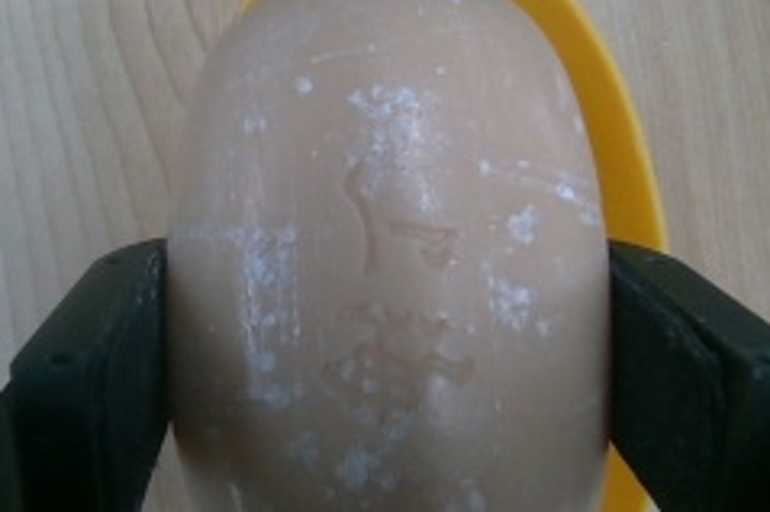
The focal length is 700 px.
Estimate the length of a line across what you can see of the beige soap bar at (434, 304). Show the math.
True size: about 4.8 cm
Endpoints: (169, 304), (607, 304)
Apparent size = 607 - 169 = 438 px
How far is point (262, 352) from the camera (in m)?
0.07
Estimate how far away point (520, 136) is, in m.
0.07
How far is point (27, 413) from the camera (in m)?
0.07
